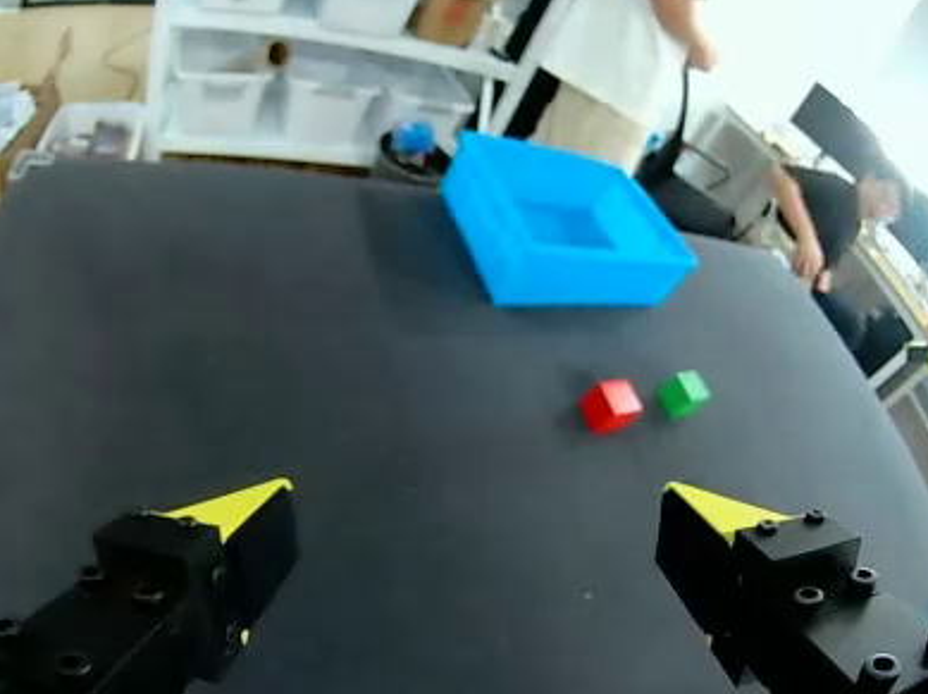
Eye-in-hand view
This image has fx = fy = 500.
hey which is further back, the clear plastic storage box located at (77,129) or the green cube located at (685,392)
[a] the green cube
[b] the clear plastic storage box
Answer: b
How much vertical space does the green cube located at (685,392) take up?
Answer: 3.0cm
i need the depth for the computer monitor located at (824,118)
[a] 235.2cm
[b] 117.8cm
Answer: a
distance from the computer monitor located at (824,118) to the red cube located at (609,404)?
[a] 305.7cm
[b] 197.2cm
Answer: a
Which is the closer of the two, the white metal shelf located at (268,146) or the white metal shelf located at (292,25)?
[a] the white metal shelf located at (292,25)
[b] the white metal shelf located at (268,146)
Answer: a
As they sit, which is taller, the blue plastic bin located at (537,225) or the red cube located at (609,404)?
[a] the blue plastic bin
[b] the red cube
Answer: a
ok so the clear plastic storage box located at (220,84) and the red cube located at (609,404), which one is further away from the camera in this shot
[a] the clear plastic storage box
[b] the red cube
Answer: a
